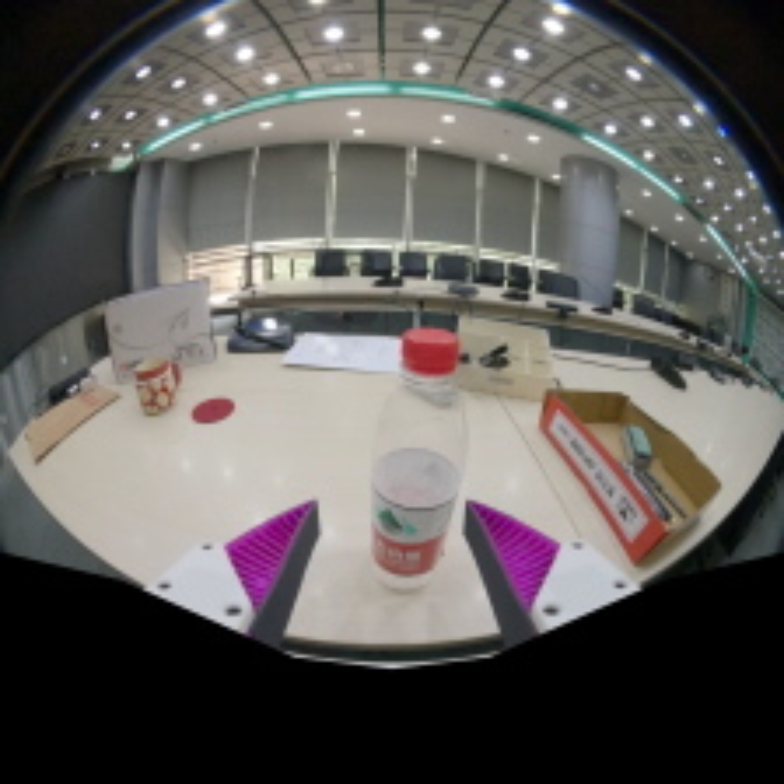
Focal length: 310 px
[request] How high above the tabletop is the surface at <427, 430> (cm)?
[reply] 17.7 centimeters
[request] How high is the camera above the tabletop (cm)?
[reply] 27.2 centimeters
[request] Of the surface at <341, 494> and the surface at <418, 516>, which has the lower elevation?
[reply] The surface at <341, 494>
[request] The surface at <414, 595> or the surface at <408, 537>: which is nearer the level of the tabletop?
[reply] The surface at <414, 595>
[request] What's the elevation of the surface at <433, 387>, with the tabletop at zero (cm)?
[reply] 20.0 centimeters
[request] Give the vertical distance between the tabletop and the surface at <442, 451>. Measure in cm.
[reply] 16.4 centimeters
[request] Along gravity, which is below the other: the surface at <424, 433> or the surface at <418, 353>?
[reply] The surface at <424, 433>
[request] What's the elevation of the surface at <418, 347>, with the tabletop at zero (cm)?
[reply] 22.1 centimeters
